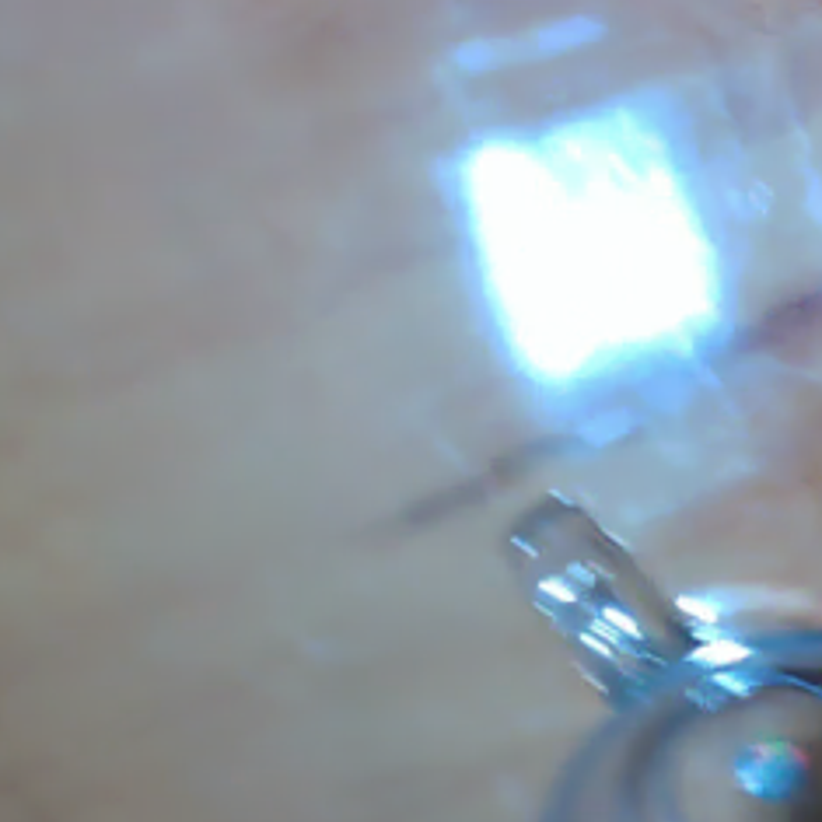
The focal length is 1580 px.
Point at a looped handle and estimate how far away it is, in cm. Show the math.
Position in the image: (613, 617)
Edges: (530, 514), (656, 672)
Span in pixels = √((656 - 530)² + (672 - 514)²) = 202 px
True span ≈ 5.0 cm
Distance from the camera = focal length × true span / span in pixels = 1580 × 5.0 / 202 = 39.1 cm
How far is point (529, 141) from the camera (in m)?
0.379
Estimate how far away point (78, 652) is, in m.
0.396
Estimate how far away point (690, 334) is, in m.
0.381
